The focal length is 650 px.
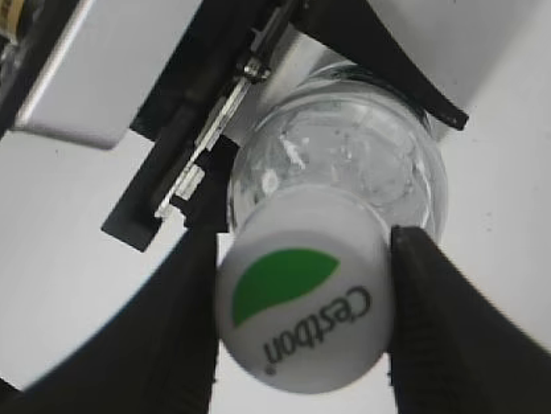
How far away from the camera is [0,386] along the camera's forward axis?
0.364m

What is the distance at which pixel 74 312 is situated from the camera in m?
0.337

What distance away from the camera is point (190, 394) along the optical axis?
3.92 inches

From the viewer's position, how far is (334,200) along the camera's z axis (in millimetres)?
114

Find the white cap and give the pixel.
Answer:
[303, 306]

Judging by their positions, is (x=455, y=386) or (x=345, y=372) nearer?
(x=455, y=386)

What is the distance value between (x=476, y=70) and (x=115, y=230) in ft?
0.511

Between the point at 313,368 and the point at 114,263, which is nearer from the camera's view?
the point at 313,368

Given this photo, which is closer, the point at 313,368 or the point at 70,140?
the point at 313,368

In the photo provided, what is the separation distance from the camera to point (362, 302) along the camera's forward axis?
10.6 centimetres

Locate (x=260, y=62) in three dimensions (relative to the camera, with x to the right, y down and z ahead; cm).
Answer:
(-0.5, -4.8, 21.3)

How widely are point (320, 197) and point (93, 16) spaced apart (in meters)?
0.068

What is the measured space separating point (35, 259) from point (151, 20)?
0.217 m

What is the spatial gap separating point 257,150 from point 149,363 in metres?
0.092

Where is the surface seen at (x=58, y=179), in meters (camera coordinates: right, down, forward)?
(-0.102, -0.014, 0.315)

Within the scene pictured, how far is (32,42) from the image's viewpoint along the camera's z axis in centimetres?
15.0

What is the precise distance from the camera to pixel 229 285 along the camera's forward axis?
112mm

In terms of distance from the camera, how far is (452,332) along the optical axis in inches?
3.30
